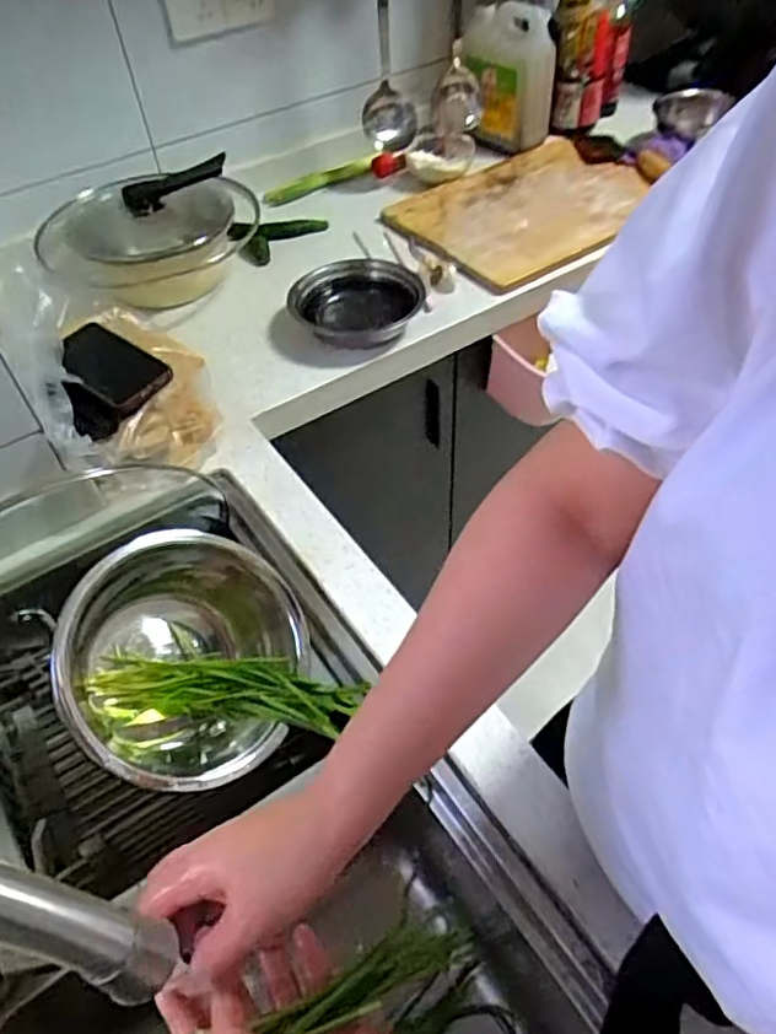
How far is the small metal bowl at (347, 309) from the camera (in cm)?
95.3
